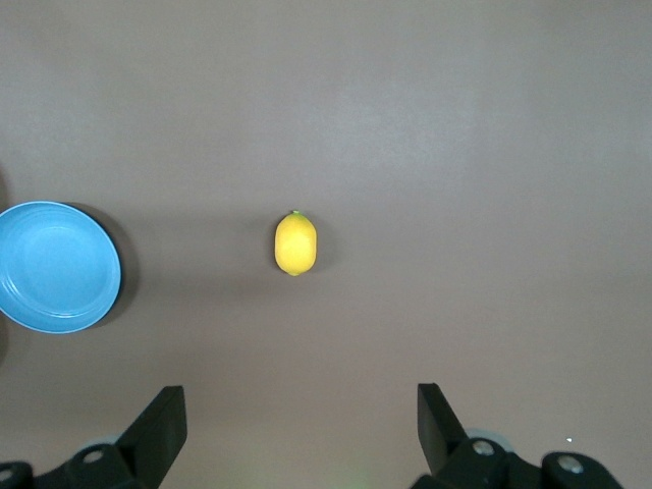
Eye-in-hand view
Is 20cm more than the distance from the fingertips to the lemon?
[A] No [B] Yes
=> A
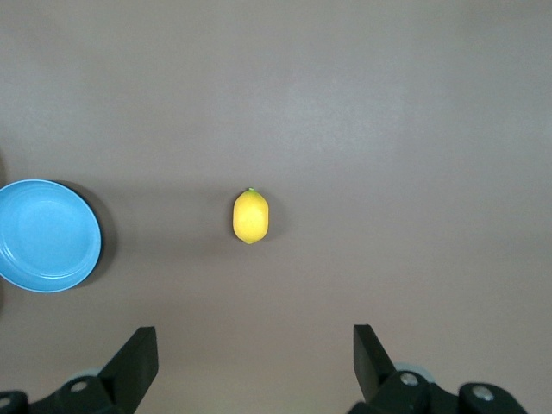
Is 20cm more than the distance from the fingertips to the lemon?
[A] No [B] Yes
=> A
